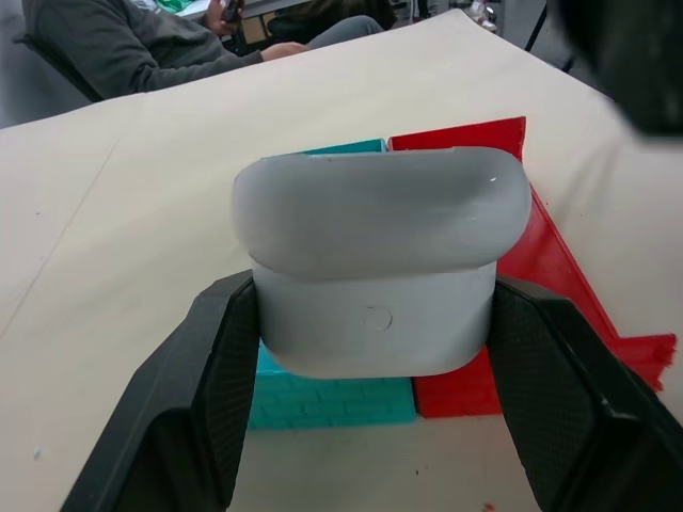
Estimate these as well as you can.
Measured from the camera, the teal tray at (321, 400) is 135 mm away.
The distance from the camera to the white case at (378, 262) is 76 mm.
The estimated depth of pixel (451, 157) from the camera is 78 mm.
